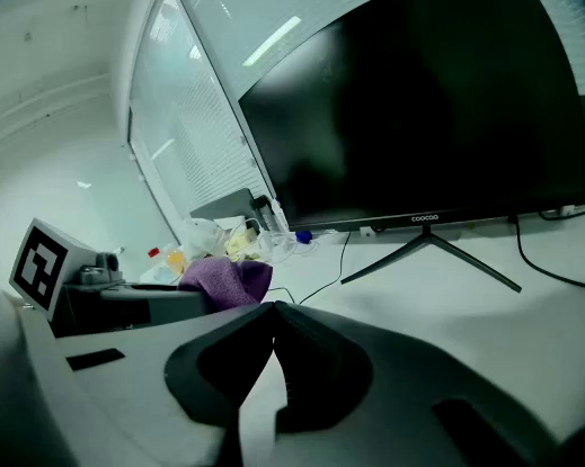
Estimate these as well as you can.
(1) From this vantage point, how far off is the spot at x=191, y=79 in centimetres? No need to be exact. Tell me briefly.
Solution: Looks like 52 centimetres.
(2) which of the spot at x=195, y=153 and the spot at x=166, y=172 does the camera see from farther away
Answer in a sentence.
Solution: The spot at x=166, y=172 is the farther one.
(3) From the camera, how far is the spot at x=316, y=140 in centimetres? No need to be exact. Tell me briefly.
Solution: Depth: 29 centimetres.
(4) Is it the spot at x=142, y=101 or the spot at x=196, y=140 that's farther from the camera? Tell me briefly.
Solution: Looks like the spot at x=142, y=101.
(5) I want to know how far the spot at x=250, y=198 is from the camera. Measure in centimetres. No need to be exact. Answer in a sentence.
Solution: That's 68 centimetres.
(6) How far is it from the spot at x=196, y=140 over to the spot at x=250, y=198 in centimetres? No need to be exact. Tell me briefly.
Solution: Approximately 48 centimetres.
